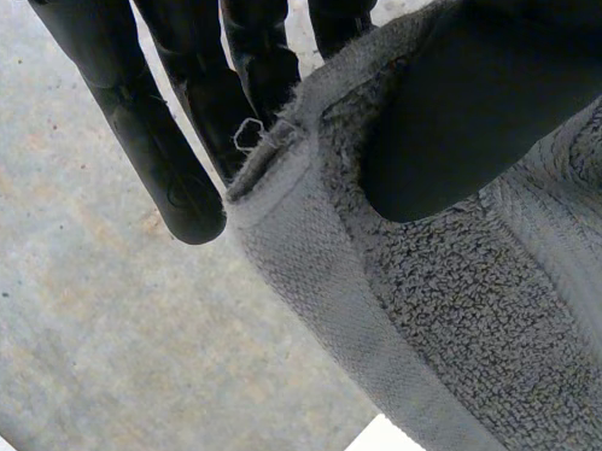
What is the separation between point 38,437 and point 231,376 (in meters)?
0.254

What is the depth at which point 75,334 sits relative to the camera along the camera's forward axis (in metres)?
0.624

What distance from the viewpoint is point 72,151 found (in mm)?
631

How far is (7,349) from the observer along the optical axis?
0.615 m

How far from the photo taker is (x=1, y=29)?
625mm

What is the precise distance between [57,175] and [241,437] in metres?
0.425

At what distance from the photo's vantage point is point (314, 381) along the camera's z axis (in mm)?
654

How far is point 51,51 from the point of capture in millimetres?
631

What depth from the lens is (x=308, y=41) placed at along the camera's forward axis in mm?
669

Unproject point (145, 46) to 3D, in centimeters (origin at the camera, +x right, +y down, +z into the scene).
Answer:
(-20.6, -23.8, 64.0)

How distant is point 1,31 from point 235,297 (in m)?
0.455

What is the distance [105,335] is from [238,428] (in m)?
0.216

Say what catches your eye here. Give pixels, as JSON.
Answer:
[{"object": "towel", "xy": [515, 304]}]

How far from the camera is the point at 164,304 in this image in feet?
2.088

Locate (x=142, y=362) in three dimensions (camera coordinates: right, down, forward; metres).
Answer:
(-0.208, 0.181, 0.631)
